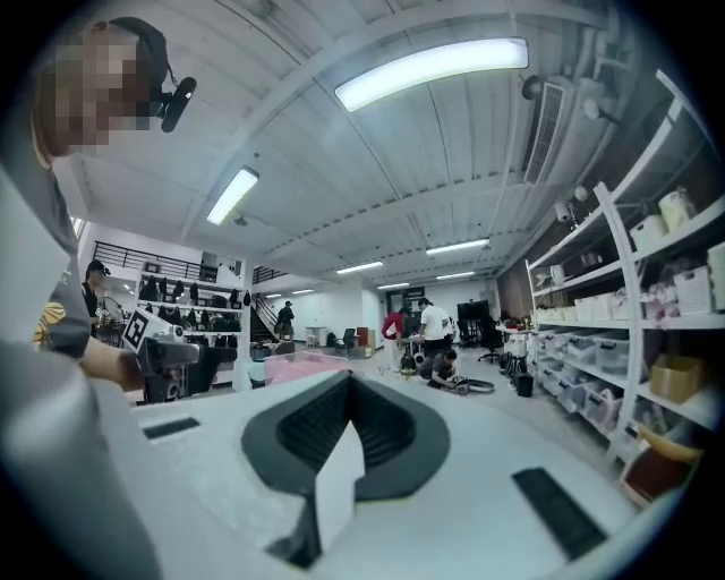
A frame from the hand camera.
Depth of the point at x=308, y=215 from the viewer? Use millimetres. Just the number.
2578

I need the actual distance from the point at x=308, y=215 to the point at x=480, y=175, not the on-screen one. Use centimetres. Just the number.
250.1

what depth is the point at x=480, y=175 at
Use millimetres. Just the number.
1615

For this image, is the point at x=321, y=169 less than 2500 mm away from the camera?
yes

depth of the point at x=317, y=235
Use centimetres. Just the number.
304.4

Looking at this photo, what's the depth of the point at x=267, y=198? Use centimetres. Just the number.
208.5

